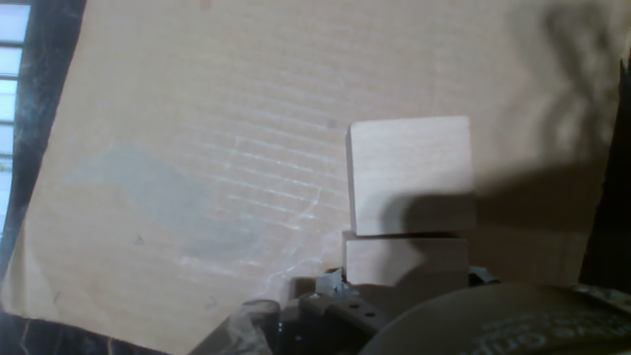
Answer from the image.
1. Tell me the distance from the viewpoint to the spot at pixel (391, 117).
240 mm
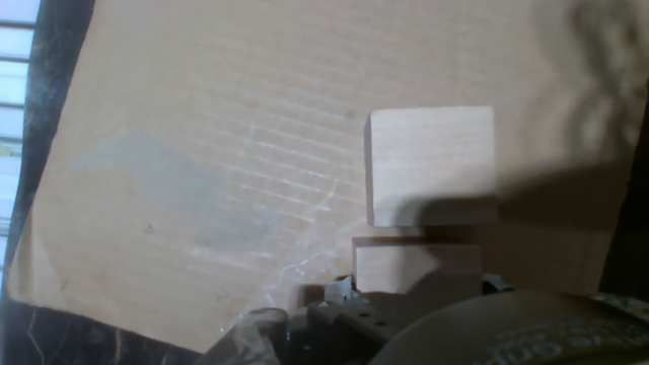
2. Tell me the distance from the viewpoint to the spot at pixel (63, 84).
251 mm
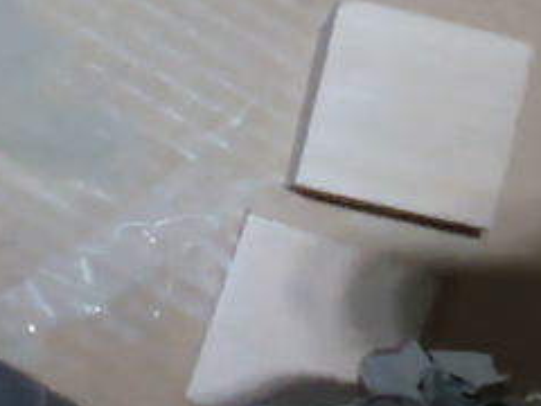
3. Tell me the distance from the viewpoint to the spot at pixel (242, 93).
300 mm
